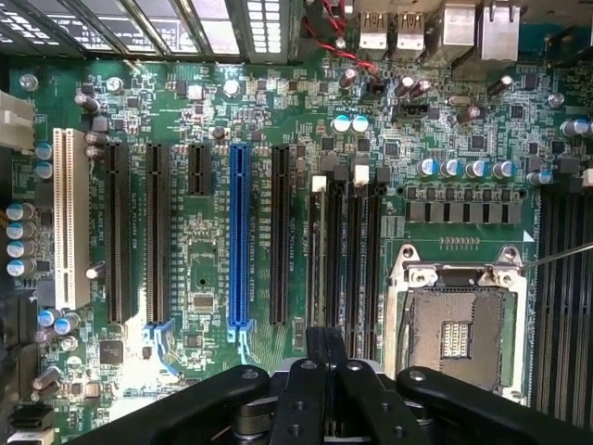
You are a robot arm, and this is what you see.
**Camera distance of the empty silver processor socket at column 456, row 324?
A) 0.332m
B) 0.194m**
B)

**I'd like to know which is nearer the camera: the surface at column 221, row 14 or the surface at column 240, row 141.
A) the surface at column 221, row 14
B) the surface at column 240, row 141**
A)

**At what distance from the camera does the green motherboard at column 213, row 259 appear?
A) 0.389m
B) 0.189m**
B)

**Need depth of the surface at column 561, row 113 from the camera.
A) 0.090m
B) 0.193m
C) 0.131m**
B)

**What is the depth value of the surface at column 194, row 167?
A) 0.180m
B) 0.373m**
A)

